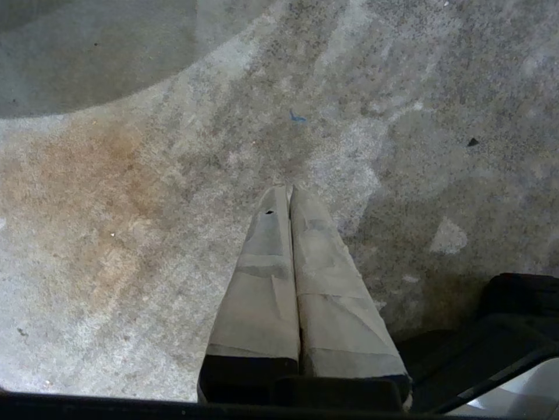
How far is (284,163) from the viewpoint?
52.3 cm

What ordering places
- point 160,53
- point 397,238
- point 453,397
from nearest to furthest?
point 453,397 < point 160,53 < point 397,238

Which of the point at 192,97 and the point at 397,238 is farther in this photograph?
the point at 397,238

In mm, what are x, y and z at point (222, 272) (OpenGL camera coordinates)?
(-84, -92, -543)

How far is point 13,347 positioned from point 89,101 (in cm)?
39.9

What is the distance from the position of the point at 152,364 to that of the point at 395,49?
56.9 centimetres

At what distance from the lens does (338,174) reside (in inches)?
20.78

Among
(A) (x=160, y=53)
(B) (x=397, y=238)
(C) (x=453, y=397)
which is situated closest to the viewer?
(C) (x=453, y=397)

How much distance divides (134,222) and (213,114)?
191 millimetres

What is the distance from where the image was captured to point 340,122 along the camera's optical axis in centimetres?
51.7

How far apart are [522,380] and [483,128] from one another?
0.333 meters

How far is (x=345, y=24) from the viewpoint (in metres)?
0.499

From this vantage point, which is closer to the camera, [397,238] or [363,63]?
[363,63]

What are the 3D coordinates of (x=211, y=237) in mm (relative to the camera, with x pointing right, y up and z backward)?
(-100, -40, -536)

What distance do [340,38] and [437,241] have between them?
30.6 centimetres

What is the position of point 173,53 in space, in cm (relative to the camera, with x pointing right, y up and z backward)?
(-14.2, 20.9, -49.7)

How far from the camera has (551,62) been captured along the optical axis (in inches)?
20.24

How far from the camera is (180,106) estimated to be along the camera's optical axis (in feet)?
1.664

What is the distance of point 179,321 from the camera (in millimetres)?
553

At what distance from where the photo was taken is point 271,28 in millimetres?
497

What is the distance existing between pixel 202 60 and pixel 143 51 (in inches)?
3.17

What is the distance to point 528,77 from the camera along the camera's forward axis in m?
0.516
